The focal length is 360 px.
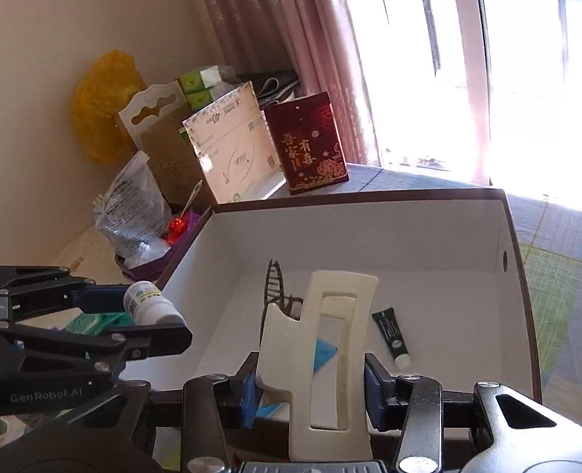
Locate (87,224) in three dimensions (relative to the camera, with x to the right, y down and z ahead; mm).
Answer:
(-990, -81, 1571)

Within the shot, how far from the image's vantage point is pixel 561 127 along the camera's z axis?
3.739 ft

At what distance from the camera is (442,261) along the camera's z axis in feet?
1.302

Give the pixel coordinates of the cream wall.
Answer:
[22,37]

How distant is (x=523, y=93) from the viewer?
121.8 cm

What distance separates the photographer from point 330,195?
1.294ft

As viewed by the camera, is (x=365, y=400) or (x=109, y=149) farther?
(x=109, y=149)

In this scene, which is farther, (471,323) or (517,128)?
(517,128)

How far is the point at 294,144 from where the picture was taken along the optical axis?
22.67 inches

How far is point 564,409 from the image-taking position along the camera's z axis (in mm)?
233

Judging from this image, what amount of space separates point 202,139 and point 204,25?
1.114 metres

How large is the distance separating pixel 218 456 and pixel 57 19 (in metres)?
1.873

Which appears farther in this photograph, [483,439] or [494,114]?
[494,114]

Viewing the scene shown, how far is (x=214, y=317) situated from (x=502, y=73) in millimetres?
1534

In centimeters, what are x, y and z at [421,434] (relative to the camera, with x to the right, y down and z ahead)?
(2.6, 4.0, 6.2)

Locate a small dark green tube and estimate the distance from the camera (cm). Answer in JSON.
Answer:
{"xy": [391, 331], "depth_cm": 35.8}

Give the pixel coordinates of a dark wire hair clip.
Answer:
(276,286)

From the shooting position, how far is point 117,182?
1.093 metres

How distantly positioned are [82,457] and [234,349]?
37.0 cm

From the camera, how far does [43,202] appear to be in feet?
4.473
